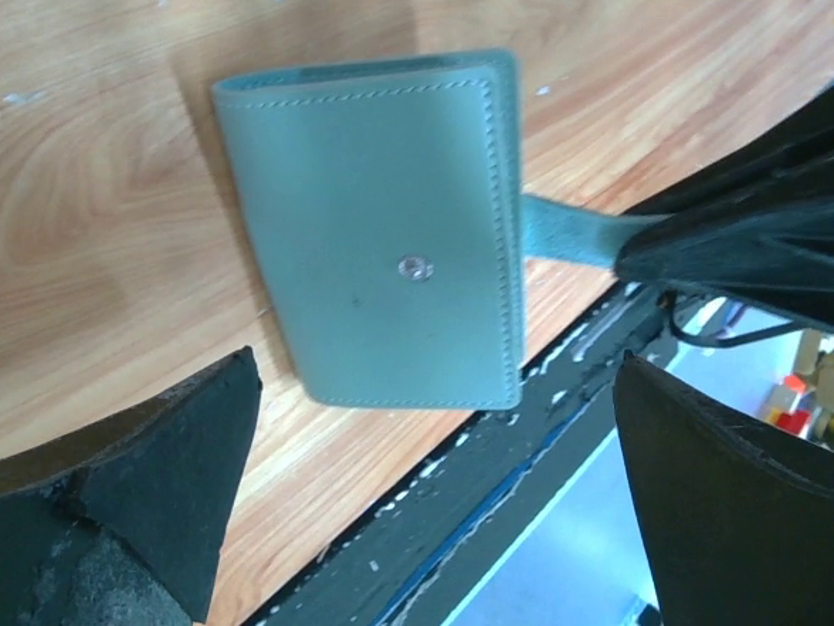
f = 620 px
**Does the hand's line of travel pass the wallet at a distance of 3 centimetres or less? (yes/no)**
yes

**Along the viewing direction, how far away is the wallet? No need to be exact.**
16 centimetres

